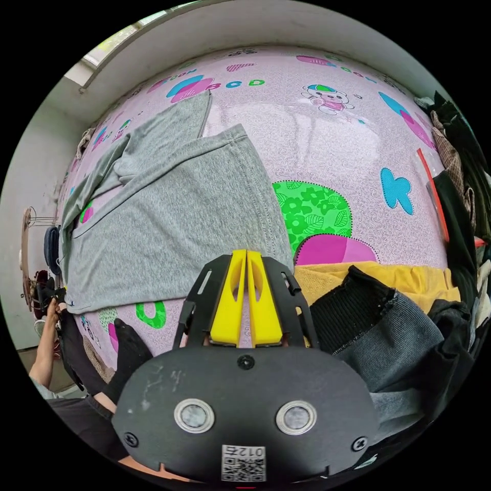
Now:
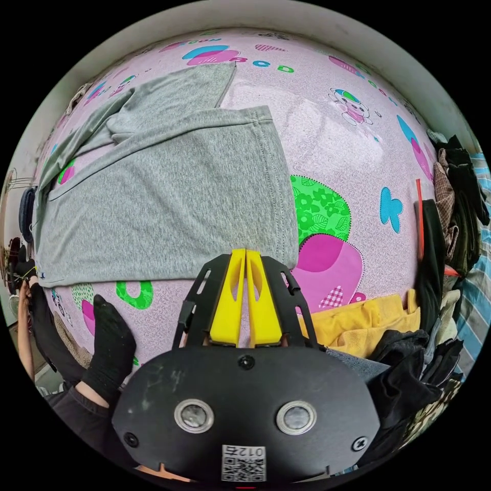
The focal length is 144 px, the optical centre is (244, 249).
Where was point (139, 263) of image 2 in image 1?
[151, 285]
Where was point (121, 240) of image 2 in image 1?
[136, 267]
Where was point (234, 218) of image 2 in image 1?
[224, 234]
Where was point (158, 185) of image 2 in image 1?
[159, 216]
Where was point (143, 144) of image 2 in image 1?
[144, 183]
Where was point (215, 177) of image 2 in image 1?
[203, 201]
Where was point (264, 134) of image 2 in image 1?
[241, 150]
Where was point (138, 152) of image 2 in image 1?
[141, 190]
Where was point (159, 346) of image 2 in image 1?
hidden
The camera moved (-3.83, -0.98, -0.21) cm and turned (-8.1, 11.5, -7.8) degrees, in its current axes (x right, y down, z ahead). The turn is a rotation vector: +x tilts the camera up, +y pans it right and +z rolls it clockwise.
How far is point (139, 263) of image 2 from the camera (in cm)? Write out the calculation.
Match in image 1: (151, 285)
Lens distortion: too large to triangulate
Estimated depth ≈ 15.6 cm
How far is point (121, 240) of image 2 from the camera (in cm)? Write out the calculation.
Match in image 1: (136, 267)
Lens distortion: too large to triangulate
Estimated depth ≈ 15.4 cm
